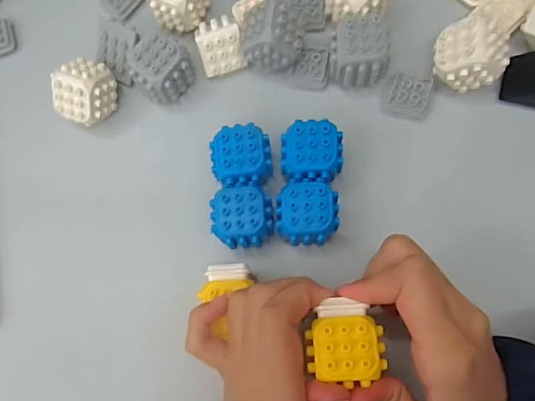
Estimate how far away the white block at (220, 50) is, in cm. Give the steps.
Endpoints: (211, 18), (229, 75)
True span ≈ 4.0 cm
Apparent span = √((229 - 211)² + (75 - 18)²) = 60 px
Focal length ≈ 480 px
Depth = focal length × true span / apparent span = 480 × 4.0 / 60 = 32.0 cm
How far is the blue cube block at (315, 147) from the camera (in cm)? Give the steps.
Endpoints: (311, 119), (311, 181)
True span ≈ 3.9 cm
Apparent span = 181 - 119 = 62 px
Depth = focal length × true span / apparent span = 480 × 3.9 / 62 = 30.2 cm
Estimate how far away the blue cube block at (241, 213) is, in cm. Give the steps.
Endpoints: (209, 217), (273, 217)
True span ≈ 4.0 cm
Apparent span = 273 - 209 = 64 px
Depth = focal length × true span / apparent span = 480 × 4.0 / 64 = 30.0 cm
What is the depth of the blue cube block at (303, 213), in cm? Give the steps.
Endpoints: (275, 213), (339, 213)
True span ≈ 3.9 cm
Apparent span = 339 - 275 = 64 px
Depth = focal length × true span / apparent span = 480 × 3.9 / 64 = 29.2 cm
